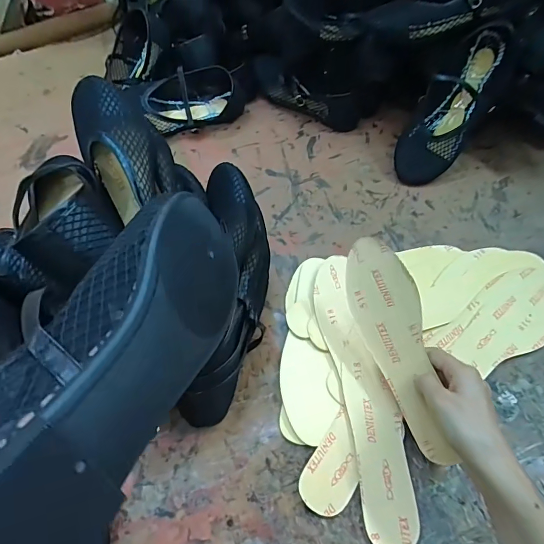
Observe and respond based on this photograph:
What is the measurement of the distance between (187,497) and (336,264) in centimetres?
32.0

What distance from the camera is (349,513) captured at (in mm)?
390

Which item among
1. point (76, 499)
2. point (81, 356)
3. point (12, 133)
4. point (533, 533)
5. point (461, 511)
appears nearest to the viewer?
point (76, 499)

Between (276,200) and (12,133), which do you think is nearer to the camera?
(276,200)

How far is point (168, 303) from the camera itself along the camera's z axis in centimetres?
20.4

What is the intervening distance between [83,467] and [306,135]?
64.7cm

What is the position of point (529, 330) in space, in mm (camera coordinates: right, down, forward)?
(316, 72, 483)

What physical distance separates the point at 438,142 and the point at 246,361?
444 millimetres

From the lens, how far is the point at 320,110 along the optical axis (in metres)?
0.693

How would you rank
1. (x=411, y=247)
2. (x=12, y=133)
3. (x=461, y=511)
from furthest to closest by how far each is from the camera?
(x=12, y=133)
(x=411, y=247)
(x=461, y=511)

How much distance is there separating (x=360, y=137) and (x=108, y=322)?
62.1 centimetres

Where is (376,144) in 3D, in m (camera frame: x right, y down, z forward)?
(0.181, -0.220, 0.681)

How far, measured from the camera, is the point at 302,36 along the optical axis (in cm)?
67.5

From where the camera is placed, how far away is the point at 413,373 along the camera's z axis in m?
0.402

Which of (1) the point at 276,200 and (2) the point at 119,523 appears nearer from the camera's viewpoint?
(2) the point at 119,523

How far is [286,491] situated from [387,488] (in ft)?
0.333

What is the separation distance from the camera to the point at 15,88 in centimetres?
83.0

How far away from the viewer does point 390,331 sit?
0.421m

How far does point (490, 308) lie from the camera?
492mm

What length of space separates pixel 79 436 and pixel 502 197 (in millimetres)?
662

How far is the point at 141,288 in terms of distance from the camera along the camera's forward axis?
19.3cm

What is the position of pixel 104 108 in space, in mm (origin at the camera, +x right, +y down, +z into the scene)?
(-162, -158, 381)

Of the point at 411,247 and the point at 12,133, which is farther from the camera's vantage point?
the point at 12,133
